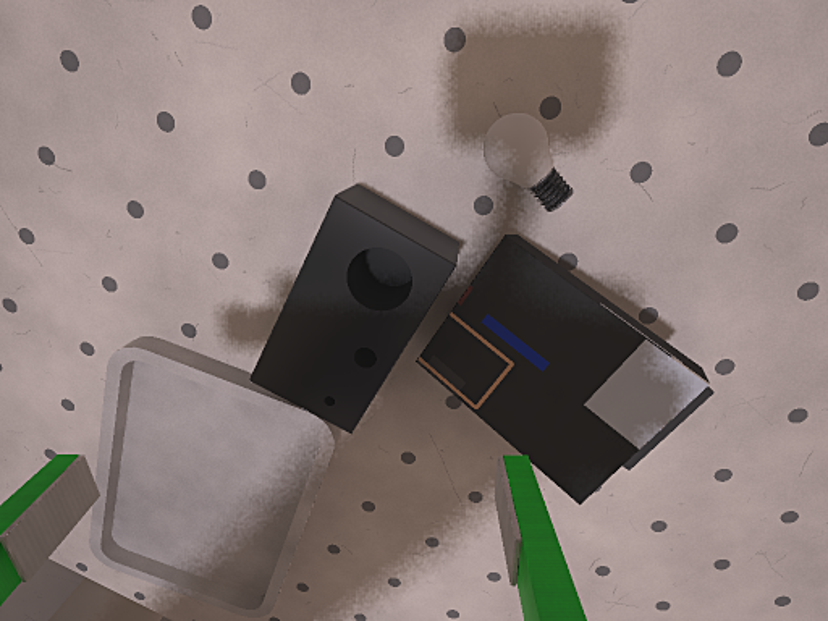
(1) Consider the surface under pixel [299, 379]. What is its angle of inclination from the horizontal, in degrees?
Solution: 0
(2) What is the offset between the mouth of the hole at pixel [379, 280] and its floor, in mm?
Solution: 28
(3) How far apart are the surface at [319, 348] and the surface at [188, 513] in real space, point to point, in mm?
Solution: 165
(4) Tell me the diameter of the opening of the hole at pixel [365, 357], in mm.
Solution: 9
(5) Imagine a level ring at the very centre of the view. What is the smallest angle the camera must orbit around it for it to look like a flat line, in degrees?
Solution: 67
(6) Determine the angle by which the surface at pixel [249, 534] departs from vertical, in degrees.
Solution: 90
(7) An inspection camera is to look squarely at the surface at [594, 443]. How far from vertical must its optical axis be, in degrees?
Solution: 23
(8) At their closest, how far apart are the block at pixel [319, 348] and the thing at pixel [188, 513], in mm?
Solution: 18
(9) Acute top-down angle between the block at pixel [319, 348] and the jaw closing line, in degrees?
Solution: 60
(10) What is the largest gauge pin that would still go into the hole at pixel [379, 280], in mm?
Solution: 24
